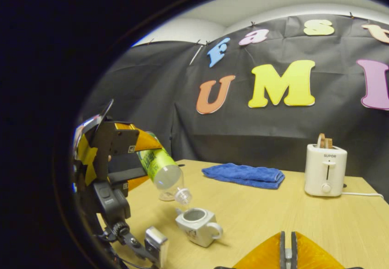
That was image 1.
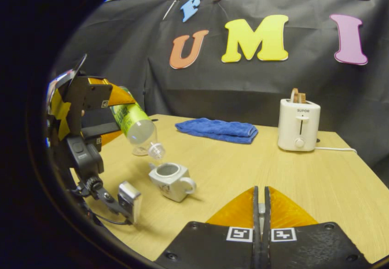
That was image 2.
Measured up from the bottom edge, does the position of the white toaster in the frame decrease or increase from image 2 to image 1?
Decrease.

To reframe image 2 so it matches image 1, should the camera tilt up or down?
Up.

